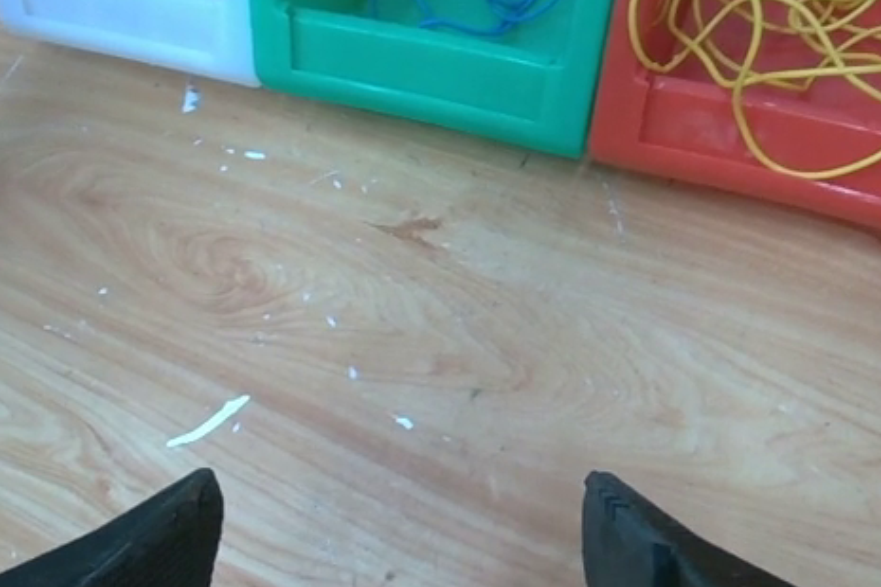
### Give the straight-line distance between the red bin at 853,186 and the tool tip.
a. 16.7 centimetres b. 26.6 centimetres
a

